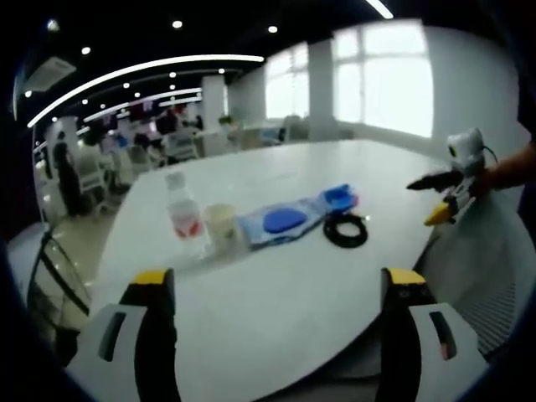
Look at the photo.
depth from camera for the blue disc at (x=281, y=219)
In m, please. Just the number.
0.417
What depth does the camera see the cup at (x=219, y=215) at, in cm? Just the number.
31.8
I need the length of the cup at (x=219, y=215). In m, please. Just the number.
0.093
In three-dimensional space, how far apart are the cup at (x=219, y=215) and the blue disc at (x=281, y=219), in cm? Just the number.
15.6
